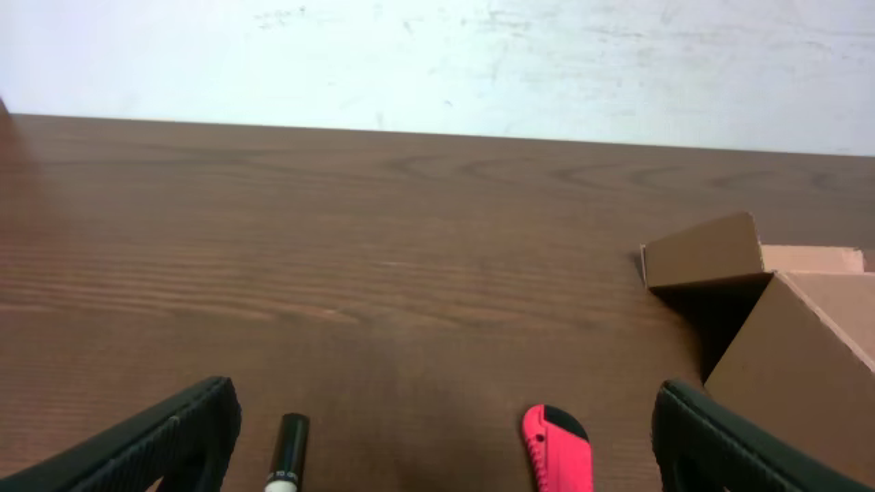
the marker left or right of hand = Left
Vertical direction from the tool axis to the marker in wrist view = Down
the marker z distance from camera = 231 millimeters
